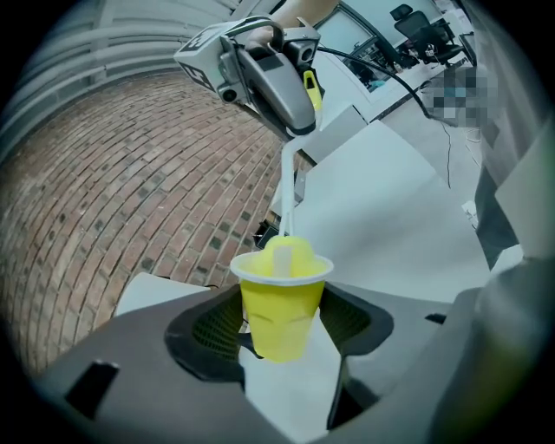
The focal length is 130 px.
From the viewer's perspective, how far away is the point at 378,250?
212 millimetres

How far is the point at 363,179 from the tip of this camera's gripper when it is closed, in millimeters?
380

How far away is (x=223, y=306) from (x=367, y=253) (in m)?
0.265

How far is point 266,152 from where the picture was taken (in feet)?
2.975

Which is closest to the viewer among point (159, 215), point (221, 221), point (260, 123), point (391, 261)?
point (391, 261)

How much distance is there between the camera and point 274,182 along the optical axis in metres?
0.815

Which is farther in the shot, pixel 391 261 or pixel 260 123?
pixel 260 123

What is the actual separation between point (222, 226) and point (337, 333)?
51.6cm

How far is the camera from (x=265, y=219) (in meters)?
0.487

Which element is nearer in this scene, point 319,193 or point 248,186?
point 319,193

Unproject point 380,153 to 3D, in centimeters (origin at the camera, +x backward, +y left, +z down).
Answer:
(-32.6, -32.2, -21.0)

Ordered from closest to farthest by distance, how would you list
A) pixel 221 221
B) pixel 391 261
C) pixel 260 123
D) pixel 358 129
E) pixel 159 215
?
pixel 391 261, pixel 159 215, pixel 221 221, pixel 358 129, pixel 260 123

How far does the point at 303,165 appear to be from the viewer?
117.7 centimetres

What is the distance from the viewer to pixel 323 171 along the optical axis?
58.9 centimetres

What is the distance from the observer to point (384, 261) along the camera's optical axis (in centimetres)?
19.0

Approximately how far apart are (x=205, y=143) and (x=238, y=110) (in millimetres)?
628

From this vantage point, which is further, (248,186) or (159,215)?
(248,186)

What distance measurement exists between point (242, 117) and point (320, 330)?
135.1cm

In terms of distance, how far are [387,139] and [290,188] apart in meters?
0.484

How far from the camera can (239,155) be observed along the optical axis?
2.386ft

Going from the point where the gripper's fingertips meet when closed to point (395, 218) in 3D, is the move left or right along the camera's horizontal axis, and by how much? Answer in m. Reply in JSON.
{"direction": "right", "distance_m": 0.225}

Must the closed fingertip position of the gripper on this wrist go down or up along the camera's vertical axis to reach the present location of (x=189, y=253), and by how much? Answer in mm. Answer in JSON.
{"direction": "down", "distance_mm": 66}

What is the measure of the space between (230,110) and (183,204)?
0.944 metres

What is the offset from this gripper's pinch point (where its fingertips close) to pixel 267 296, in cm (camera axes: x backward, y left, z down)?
(3.1, 1.5, -0.3)

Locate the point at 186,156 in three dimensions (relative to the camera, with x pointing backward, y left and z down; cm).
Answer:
(-51.7, 43.4, -30.1)

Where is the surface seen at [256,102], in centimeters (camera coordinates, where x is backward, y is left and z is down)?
(-12.3, 2.6, -13.7)

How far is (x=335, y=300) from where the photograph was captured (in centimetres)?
8.5
